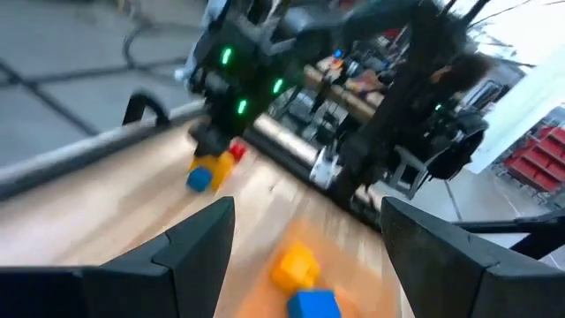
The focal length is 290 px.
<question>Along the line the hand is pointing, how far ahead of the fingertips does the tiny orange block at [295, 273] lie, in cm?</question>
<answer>22.9</answer>
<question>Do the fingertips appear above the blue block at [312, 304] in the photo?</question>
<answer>yes</answer>
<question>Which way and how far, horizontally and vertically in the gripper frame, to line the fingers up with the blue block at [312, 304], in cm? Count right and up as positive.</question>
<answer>[2.7, -24.6]</answer>
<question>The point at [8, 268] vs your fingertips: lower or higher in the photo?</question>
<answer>lower</answer>
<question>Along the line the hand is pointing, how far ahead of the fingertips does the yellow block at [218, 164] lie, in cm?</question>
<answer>35.7</answer>
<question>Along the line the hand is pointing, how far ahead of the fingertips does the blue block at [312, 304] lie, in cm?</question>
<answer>18.9</answer>
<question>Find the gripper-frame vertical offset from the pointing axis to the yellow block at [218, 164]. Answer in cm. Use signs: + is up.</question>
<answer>-11.5</answer>
